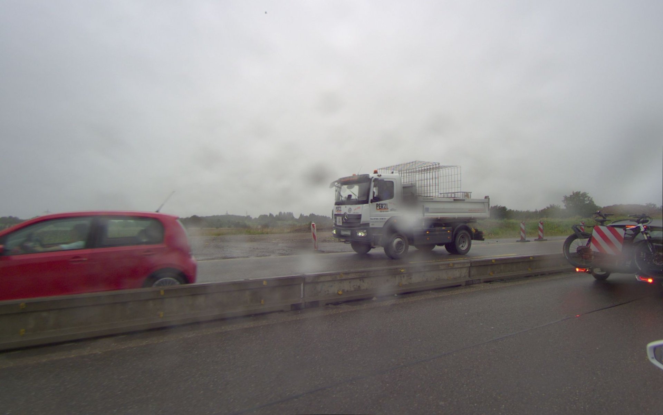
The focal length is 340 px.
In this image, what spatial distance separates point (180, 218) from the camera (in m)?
5.29

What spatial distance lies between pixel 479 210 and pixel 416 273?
8388mm

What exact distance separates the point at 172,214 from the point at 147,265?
80 cm

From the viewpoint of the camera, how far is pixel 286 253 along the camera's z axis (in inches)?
499

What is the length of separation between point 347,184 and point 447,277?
21.3 ft

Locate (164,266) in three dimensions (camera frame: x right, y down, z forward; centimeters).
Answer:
(-252, 80, 506)

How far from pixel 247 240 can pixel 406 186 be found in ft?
26.3

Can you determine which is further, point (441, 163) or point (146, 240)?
point (441, 163)

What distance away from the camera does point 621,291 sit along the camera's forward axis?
5788 millimetres

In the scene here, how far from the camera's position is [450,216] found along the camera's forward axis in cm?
1370

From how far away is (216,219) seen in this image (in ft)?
18.1

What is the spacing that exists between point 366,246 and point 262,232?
688cm

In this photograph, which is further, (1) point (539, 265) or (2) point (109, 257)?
(1) point (539, 265)

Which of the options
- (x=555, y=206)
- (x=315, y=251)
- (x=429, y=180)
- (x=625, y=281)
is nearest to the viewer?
(x=625, y=281)

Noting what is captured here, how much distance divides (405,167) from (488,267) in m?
7.24

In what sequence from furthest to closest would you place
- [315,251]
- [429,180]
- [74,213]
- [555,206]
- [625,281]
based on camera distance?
[315,251]
[429,180]
[555,206]
[625,281]
[74,213]

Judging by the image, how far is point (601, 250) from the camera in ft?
19.8

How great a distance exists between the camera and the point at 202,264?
5356 millimetres

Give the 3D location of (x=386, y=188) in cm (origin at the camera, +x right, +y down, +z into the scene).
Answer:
(212, -84, 1372)

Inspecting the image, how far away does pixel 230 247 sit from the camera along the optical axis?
5593 mm

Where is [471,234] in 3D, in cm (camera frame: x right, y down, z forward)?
(550, 94, 1365)

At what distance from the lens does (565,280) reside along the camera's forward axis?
248 inches

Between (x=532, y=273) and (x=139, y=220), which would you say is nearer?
(x=139, y=220)
